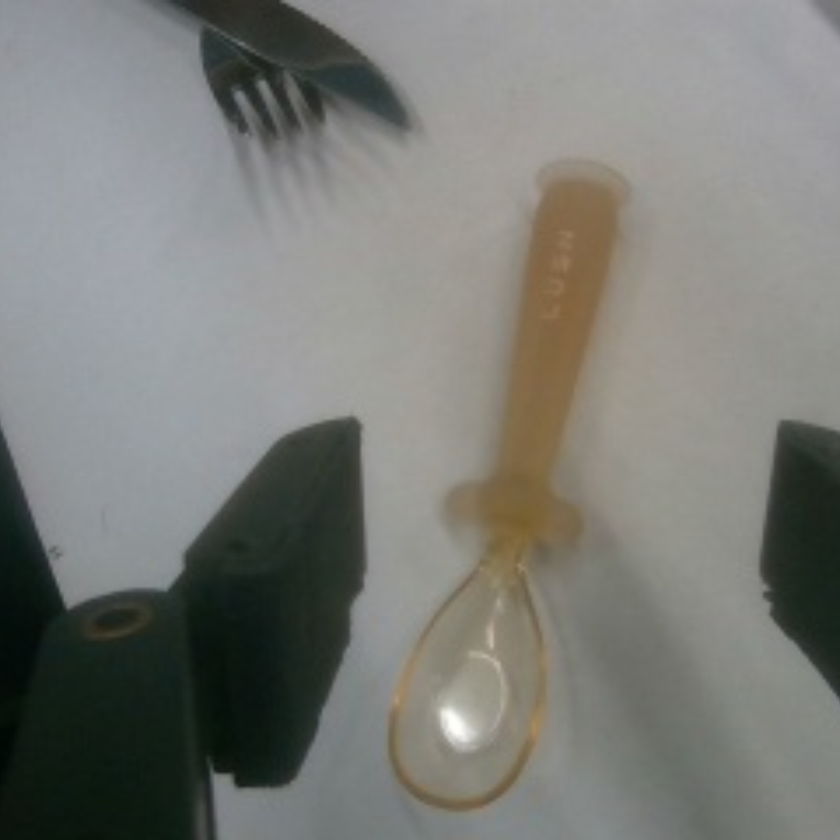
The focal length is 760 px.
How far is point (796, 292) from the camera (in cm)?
16.9
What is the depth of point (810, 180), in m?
0.18
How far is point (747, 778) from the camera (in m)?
0.14
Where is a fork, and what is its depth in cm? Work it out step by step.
Position in the image: (253, 82)
Edges: (235, 125), (269, 63)
Size in the image = √((269 − 235)² + (125 − 63)²) = 71 px
True size ≈ 1.8 cm
Distance from the camera = focal length × true size / size in the image = 760 × 1.8 / 71 = 19.3 cm
